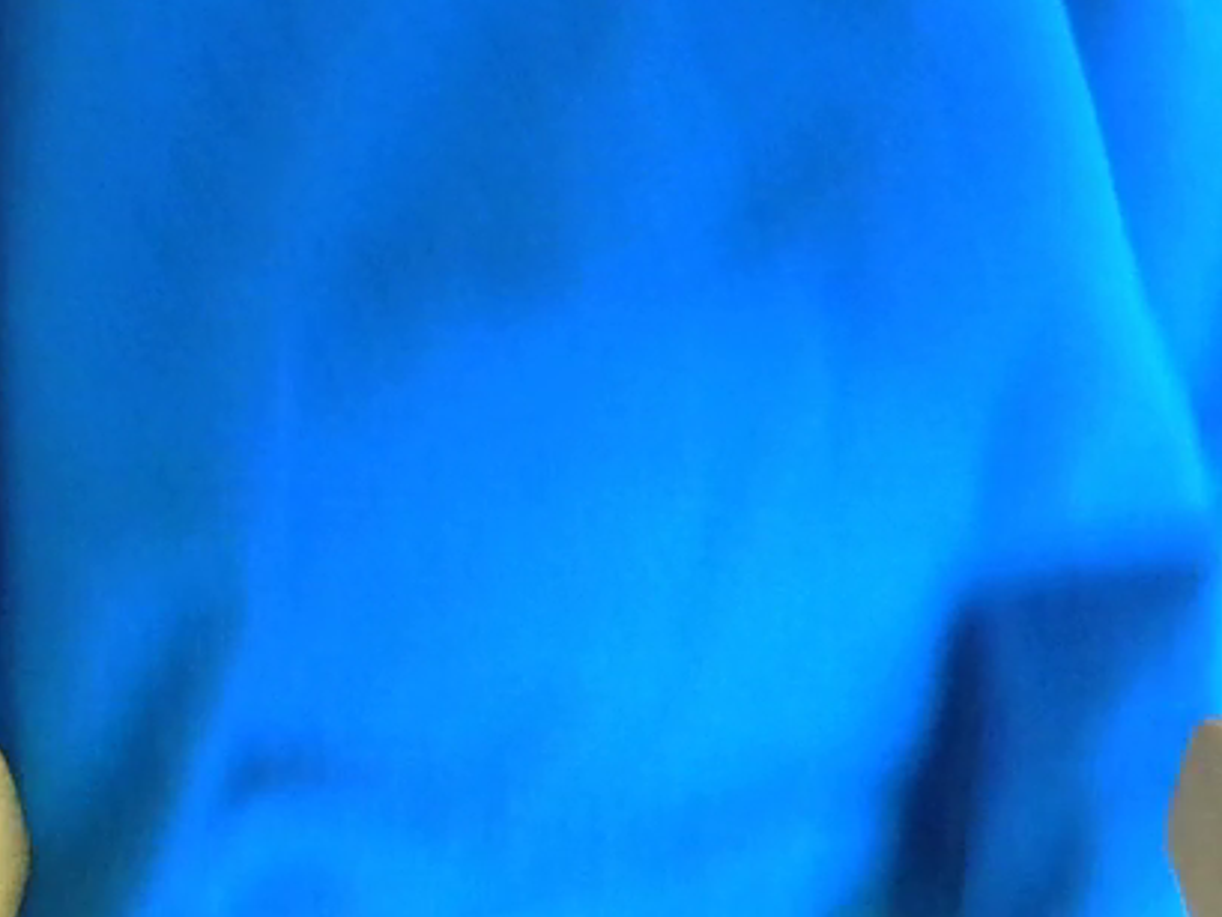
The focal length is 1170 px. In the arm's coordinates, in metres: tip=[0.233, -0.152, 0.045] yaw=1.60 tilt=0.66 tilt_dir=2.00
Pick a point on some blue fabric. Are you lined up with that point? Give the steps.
Blue fabric: at (527, 249)
Spot straight below the gripper: (450, 680)
Offset right in the image ≈ 0.007 m
Offset up in the image ≈ 0.041 m
Image right, in the arm's axes = (cos(yaw), sin(yaw)) = (cos(1.60), sin(1.60)) = (-0.029, 1.000)
Image up, in the arm's axes = (-sin(yaw), cos(yaw)) = (-1.000, -0.029)
Move = offset right × image right + offset up × image up = 0.007 × (-0.029, 1.000) + 0.041 × (-1.000, -0.029) = (-0.041, 0.006) m
Goal = tip + move = (0.233, -0.152) + (-0.041, 0.006) = (0.192, -0.146) m
Length of the move = √((-0.041)² + 0.006²) = 0.041 m
Lined up (within 0.02 m)? 0.041 ≥ 0.02, so no
